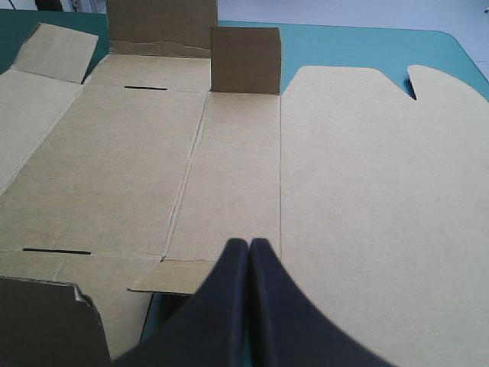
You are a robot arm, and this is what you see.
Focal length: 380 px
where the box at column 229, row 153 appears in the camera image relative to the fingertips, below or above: Above
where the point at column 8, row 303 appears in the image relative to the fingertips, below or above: Below
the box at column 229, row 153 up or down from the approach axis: Down
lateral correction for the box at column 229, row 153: Left by 2 centimetres
